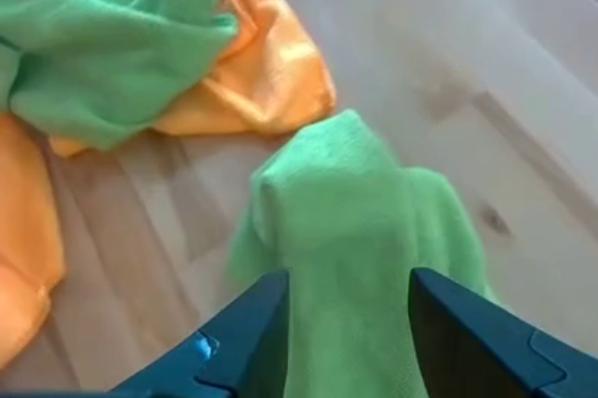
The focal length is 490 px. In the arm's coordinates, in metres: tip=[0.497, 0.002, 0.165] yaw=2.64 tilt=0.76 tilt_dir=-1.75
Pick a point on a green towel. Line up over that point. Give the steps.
Green towel: at (346, 230)
Where the gripper would land: (420, 349)
Offset right in the image ≈ -0.027 m
Offset up in the image ≈ 0.051 m
Image right, in the arm's axes = (cos(yaw), sin(yaw)) = (cos(2.64), sin(2.64)) = (-0.877, 0.481)
Image up, in the arm's axes = (-sin(yaw), cos(yaw)) = (-0.481, -0.877)
Move = offset right × image right + offset up × image up = -0.027 × (-0.877, 0.481) + 0.051 × (-0.481, -0.877) = (-0.001, -0.058) m
Target = tip + move = (0.497, 0.002) + (-0.001, -0.058) = (0.496, -0.056) m
Distance to move = √((-0.001)² + (-0.058)²) = 0.058 m
Lined up before moving (within 0.02 m)? 0.058 ≥ 0.02, so no
